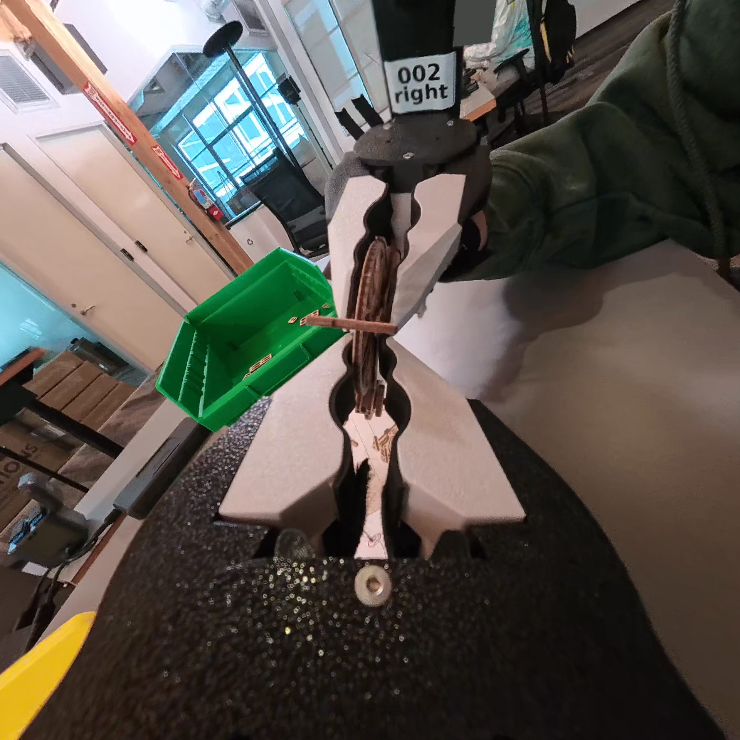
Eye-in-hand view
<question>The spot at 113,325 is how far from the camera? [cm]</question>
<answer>351.3cm.</answer>
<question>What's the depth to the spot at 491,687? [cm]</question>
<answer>4.0cm.</answer>
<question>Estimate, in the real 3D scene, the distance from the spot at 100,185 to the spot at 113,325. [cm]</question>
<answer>175.8cm.</answer>
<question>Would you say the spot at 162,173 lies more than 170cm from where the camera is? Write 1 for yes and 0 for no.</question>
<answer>1</answer>
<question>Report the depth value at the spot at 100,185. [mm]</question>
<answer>3725mm.</answer>
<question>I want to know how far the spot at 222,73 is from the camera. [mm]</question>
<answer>4664mm.</answer>
